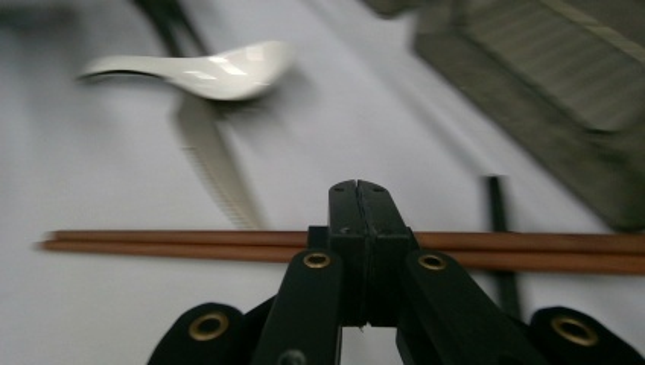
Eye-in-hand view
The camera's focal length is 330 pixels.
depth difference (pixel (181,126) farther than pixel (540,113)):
37 millimetres
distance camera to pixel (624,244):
115 millimetres
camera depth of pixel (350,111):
176 millimetres
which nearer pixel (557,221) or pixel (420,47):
Pixel (557,221)
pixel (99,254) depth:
144 millimetres
